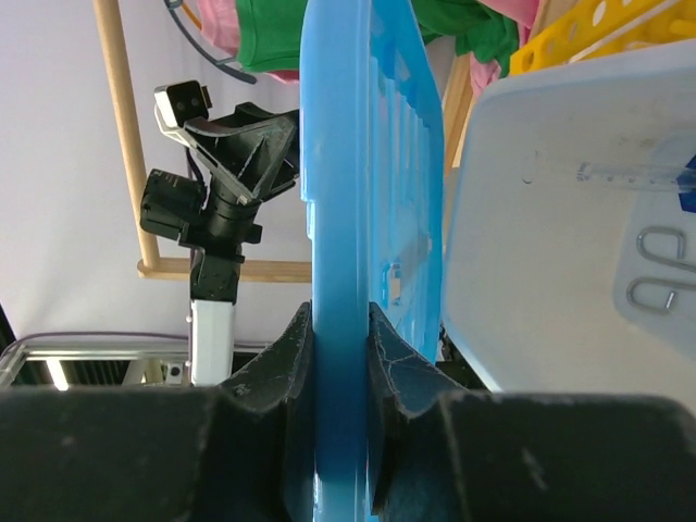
Input: How far is the spot at pixel 546,48 from where the picture was taken, in centimetres?
Output: Approximately 41.8 centimetres.
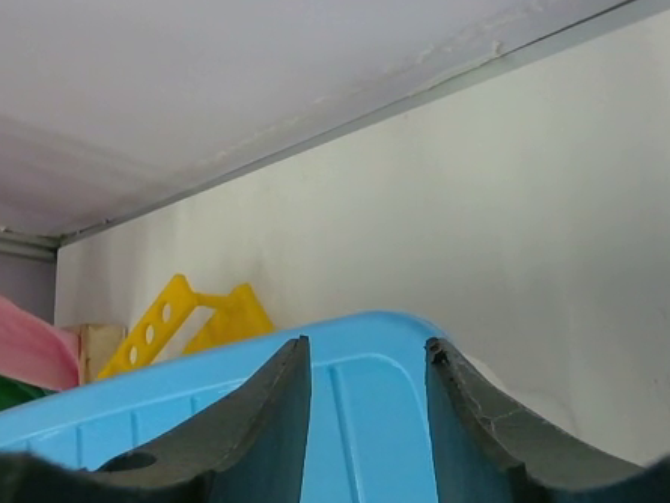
Input: How far is the spot at pixel 447,243 from where the picture was taken, in centimetres?
Output: Approximately 49.4 centimetres.
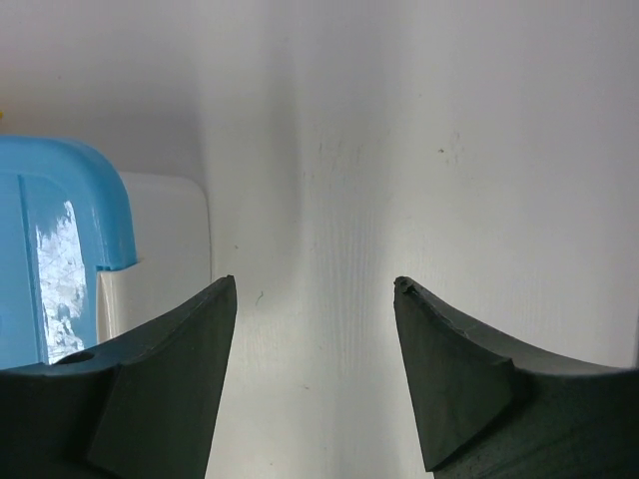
Input: How far is the spot at pixel 384,396 from where the picture was taken, in centimetres?
Output: Approximately 41.2 centimetres.
